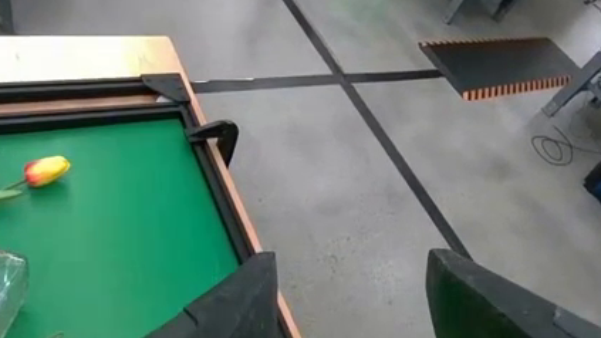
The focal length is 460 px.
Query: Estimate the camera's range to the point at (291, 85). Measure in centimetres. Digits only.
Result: 219.0
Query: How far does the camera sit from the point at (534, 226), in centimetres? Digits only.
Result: 210.6
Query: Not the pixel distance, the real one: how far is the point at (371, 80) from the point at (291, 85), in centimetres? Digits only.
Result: 48.8
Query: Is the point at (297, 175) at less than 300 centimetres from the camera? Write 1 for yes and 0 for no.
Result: 1
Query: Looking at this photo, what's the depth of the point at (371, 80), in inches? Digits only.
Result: 96.2
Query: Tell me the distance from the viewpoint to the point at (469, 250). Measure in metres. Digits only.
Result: 1.879
